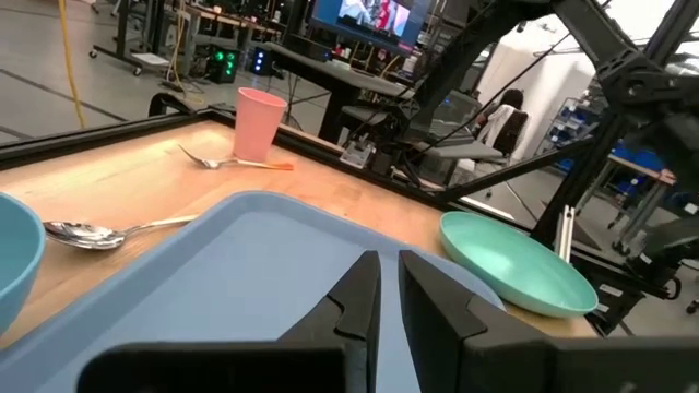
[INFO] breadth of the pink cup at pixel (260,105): 64 millimetres
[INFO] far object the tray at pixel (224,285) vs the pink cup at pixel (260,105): the pink cup
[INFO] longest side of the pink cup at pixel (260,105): 116 millimetres
